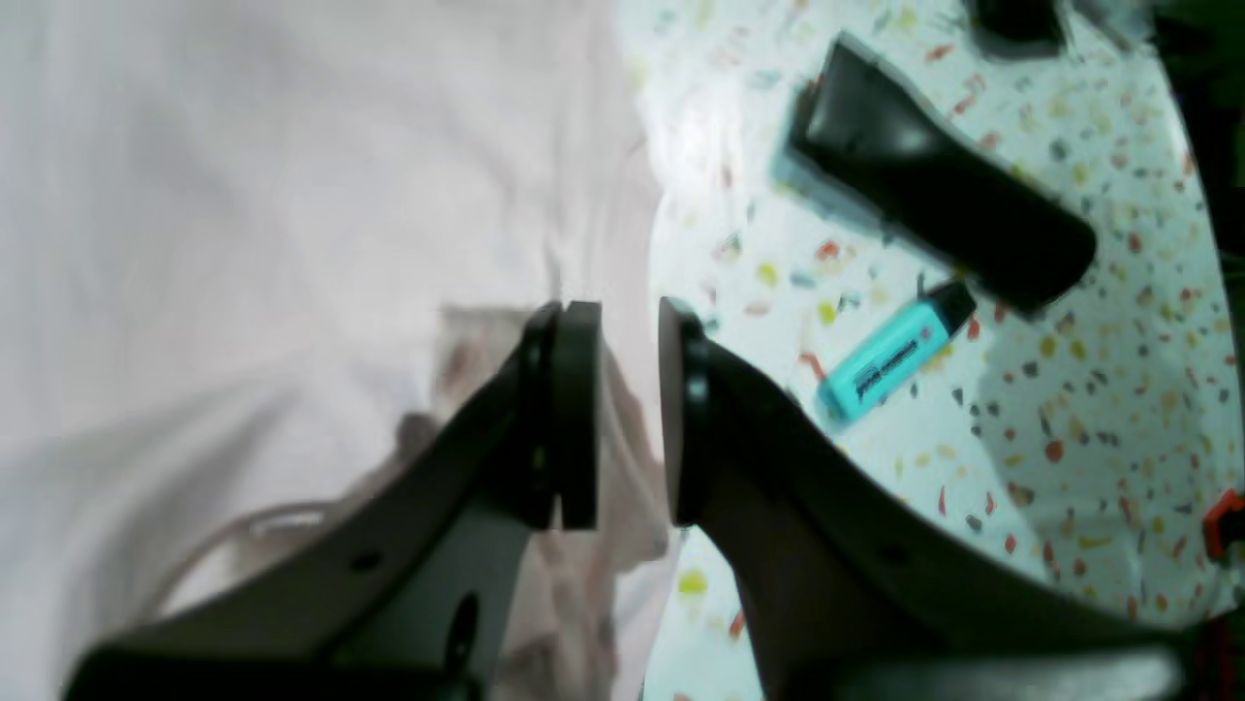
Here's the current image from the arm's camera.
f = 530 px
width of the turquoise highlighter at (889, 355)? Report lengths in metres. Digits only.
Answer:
0.028
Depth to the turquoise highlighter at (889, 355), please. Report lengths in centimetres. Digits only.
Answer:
26.6
